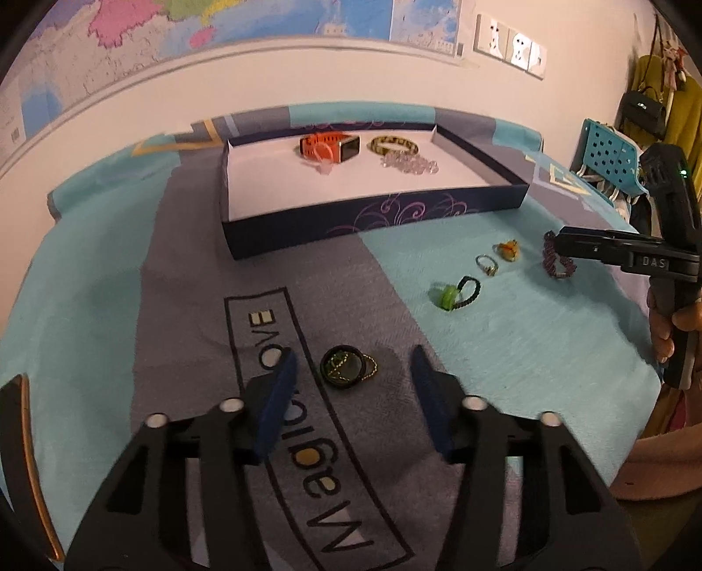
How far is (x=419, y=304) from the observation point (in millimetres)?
160

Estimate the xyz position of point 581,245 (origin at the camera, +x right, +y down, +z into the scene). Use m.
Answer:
(0.179, -0.030, 0.152)

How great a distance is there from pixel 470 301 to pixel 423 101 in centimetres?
40.7

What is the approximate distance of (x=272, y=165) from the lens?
10.39 inches

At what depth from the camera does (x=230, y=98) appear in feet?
0.933

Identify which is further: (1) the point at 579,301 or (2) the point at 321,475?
(1) the point at 579,301

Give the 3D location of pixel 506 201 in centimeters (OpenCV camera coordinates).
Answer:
(15.8, -8.5, 23.6)

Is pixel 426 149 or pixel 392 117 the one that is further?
pixel 392 117

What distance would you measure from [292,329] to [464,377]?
0.096 metres

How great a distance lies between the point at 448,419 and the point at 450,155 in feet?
1.168

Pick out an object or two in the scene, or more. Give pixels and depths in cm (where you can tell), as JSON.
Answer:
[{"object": "amber ring", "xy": [510, 251]}, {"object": "green ring", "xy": [452, 295]}, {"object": "purple bead bracelet", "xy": [554, 261]}, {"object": "round black pendant", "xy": [344, 365], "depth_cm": 12.7}, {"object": "dark blue box", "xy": [483, 199], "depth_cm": 22.1}, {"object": "silver ring", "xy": [486, 262]}]

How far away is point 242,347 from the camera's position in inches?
5.16

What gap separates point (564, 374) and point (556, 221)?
211 millimetres

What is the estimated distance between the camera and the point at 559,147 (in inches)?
22.36

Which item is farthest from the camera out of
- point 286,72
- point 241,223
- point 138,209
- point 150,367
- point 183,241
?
point 286,72

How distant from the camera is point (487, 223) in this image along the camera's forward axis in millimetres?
225

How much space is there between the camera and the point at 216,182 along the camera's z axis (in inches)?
9.46

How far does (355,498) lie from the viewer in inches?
3.43
